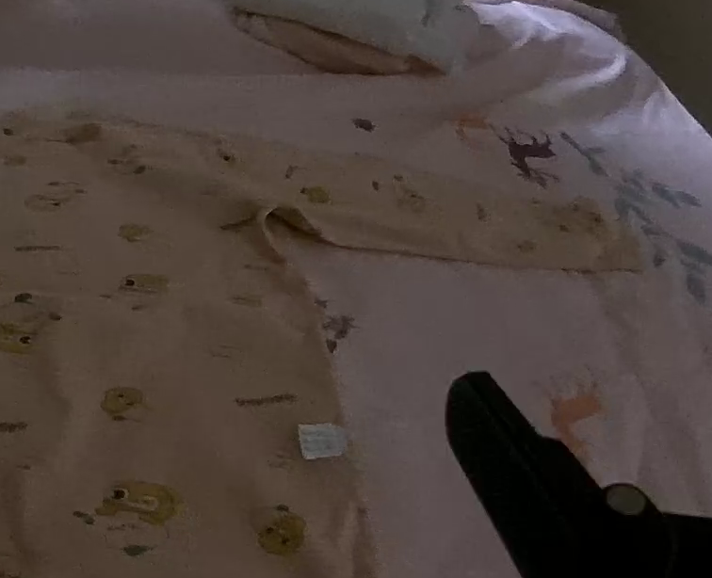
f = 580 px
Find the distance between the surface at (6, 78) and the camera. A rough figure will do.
55 centimetres
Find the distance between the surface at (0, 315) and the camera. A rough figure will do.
31 centimetres
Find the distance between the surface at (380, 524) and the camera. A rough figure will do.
29 centimetres
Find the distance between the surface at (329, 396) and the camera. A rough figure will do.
34 centimetres
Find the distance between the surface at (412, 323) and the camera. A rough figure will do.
40 centimetres
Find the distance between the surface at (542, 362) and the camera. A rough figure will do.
39 centimetres
